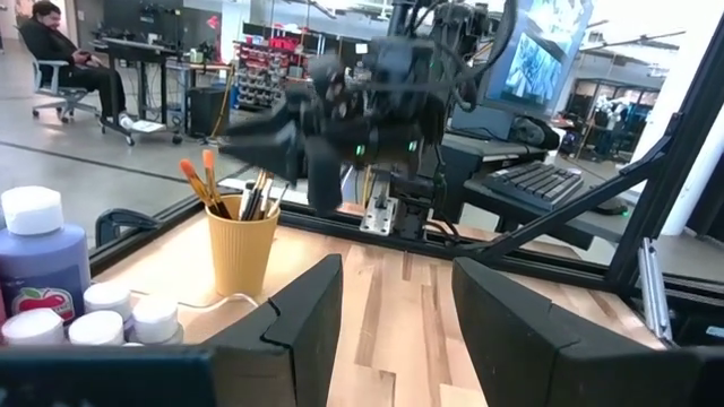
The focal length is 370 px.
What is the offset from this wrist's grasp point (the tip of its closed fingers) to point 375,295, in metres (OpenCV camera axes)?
(0.003, 0.099, 0.378)

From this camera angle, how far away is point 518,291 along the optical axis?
0.080 metres

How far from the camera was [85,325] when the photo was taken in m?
0.221

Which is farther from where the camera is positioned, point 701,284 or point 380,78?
point 701,284

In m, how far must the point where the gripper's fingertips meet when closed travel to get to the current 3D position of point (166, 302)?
0.212

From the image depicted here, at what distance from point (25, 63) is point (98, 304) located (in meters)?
5.342

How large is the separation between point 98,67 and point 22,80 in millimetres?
1374

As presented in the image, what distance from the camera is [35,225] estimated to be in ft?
0.735

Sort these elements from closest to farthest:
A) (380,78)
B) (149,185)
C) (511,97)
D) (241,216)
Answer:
(380,78) → (241,216) → (511,97) → (149,185)

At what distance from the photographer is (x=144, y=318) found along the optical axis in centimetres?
23.7

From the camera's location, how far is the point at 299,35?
160.25 inches

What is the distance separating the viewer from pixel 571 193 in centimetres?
86.2

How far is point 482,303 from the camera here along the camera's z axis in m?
0.084

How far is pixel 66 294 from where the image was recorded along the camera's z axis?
0.788 ft

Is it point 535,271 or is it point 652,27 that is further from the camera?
point 652,27

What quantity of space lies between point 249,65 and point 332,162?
4377 millimetres

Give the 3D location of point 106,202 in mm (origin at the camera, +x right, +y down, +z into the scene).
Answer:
(-1703, -26, 2392)

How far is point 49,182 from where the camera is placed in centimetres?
250.1

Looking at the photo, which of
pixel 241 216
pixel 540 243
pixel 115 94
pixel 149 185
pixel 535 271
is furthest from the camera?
pixel 115 94

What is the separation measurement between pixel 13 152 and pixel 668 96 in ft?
18.160

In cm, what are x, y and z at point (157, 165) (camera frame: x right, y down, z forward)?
(-179.2, -35.7, 314.3)

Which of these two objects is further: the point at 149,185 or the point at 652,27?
the point at 652,27

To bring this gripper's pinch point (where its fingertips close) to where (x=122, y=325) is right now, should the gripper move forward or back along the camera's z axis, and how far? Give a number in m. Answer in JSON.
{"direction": "forward", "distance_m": 0.119}

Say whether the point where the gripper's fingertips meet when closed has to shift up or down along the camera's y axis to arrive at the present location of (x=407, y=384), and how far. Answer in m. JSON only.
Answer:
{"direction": "down", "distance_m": 0.154}

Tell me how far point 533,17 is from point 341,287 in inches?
46.34

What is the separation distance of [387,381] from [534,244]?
1.669 feet

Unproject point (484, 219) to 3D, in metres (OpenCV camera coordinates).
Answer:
(0.299, 0.033, 0.916)
